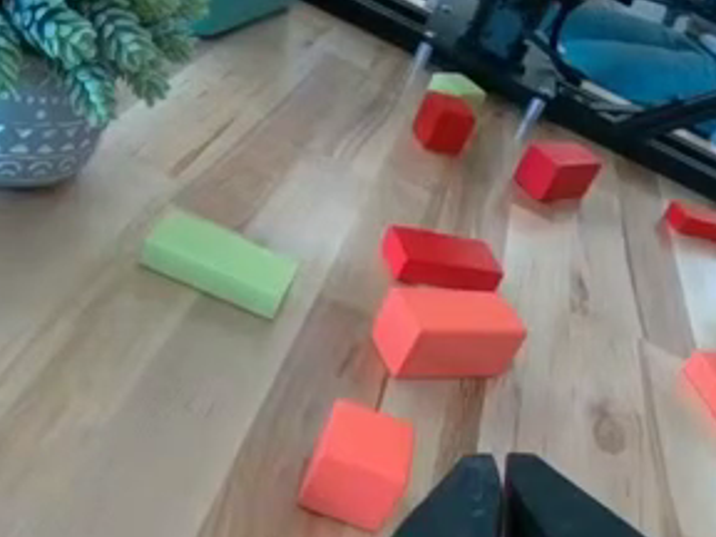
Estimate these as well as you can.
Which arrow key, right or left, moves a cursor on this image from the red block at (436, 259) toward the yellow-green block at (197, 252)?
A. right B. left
B.
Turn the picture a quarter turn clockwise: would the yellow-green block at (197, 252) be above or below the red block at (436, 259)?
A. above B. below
A.
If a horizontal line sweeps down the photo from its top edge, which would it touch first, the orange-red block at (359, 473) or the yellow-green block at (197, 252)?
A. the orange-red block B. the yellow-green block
B.
